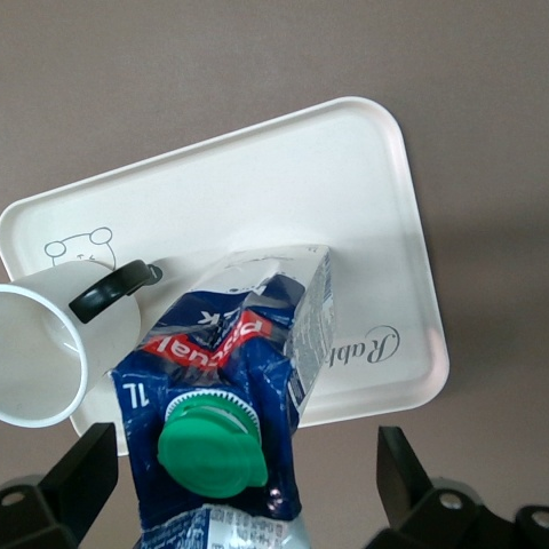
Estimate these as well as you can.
The cup is positioned to the gripper's left.
I can touch the tray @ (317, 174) with my fingertips by moving 37 millimetres to the right, 112 millimetres up and 149 millimetres forward.
